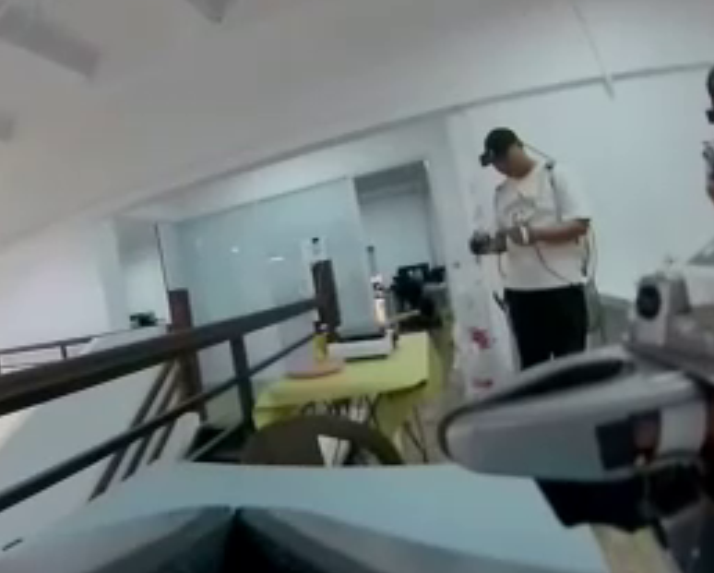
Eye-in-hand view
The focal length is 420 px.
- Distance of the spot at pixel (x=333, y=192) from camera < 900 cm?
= Yep.
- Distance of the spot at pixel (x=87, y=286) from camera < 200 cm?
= Nope.
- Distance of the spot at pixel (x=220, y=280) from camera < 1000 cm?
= Yep.
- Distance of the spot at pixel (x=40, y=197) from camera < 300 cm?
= Nope.
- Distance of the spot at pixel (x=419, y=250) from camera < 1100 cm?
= Yep.
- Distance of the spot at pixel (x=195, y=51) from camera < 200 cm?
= Nope.
